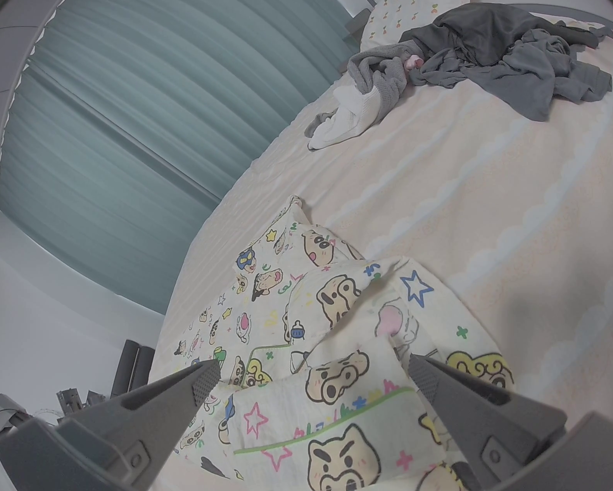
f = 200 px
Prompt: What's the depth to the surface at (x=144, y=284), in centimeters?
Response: Somewhere near 176.7 cm.

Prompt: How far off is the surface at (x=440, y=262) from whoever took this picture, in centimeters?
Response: Around 13.1 cm.

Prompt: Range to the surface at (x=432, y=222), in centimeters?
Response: Looks like 15.3 cm.

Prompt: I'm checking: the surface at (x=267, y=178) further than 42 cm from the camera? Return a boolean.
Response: true

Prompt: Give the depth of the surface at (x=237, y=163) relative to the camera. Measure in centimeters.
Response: About 137.8 cm.

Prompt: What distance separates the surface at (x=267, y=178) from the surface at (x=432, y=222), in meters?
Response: Close to 0.578 m.

